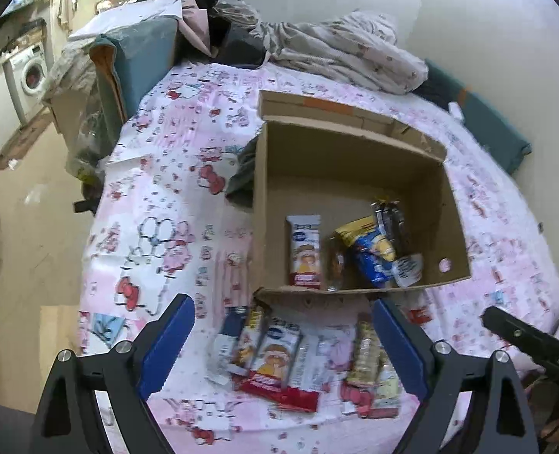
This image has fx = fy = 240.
**Question:** is the camera less than 25 in away from the cardboard box @ (358, 170)
Reply YES or NO.
**Answer:** YES

**Question:** Looking at this photo, would you say the spot at pixel (92, 158) is nearer to the camera than the spot at pixel (320, 344)? Reply YES or NO.
**Answer:** NO

**Question:** Which one is closer to the lens, the spot at pixel (435, 204) or the spot at pixel (318, 375), in this image?
**Answer:** the spot at pixel (318, 375)

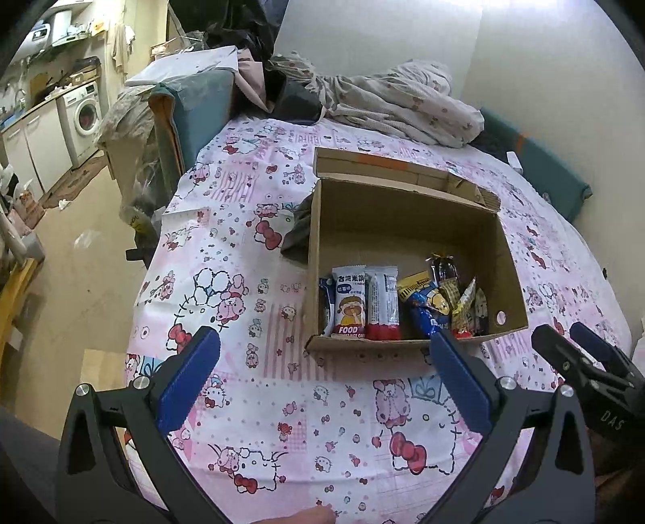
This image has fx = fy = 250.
**Question:** is the camera less than 17 in away from the open cardboard box @ (407, 210)
Reply YES or NO.
**Answer:** YES

**Question:** Looking at this photo, would you say the white rice-cake packet @ (350, 302) is nearer to the camera than the crumpled quilt @ (403, 105)? Reply YES or NO.
**Answer:** YES

**Question:** Which one is closer to the lens, the pink Hello Kitty bedspread @ (281, 403) or the spot at pixel (388, 219), in this image?
**Answer:** the pink Hello Kitty bedspread @ (281, 403)

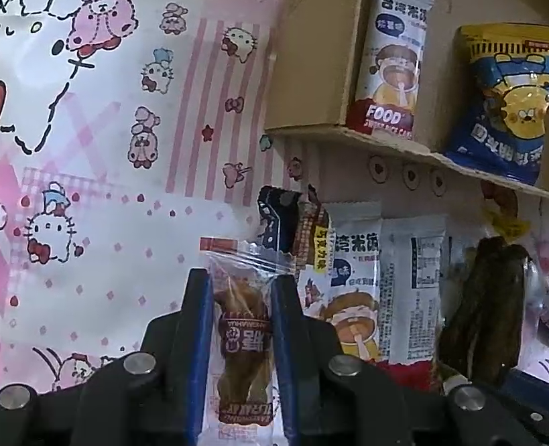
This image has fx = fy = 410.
**Question:** is the camera less than 4 in away from the white rice cake bar @ (395, 61)
Reply YES or NO.
**Answer:** NO

**Question:** Looking at this photo, would you say the spot at pixel (67, 162) is nearer to the camera than the spot at pixel (323, 159)? Reply YES or NO.
**Answer:** YES

**Question:** Which one is closer to the lens, the spot at pixel (308, 361) or the spot at pixel (523, 393), in this image?
**Answer:** the spot at pixel (308, 361)

